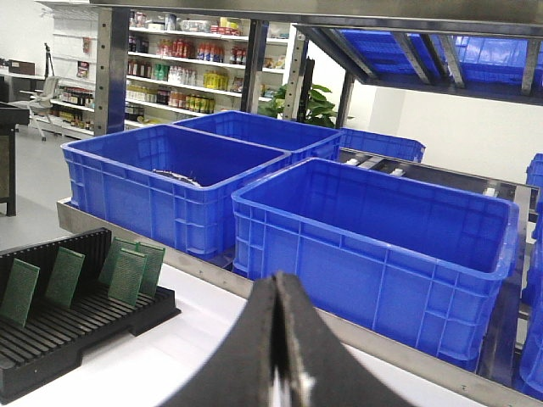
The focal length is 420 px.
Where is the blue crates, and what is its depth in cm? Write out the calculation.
Pixel: (373, 246)
Endpoints: (234, 192), (500, 289)
Size in the image = √((500 - 234)² + (289 - 192)²) = 283 px
Physical size ≈ 42.2 cm
Distance from the camera = focal length × physical size / size in the image = 420 × 42.2 / 283 = 62.6 cm
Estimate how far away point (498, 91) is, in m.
2.12
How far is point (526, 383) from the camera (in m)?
0.54
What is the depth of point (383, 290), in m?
0.61
